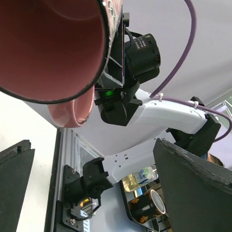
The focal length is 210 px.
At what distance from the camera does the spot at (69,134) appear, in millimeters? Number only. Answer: 800
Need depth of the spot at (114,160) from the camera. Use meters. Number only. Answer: 0.565
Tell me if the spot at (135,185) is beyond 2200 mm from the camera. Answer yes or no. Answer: no
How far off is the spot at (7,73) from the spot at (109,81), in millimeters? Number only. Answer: 125
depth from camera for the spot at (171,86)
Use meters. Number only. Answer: 0.814
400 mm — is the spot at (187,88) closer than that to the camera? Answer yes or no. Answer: no
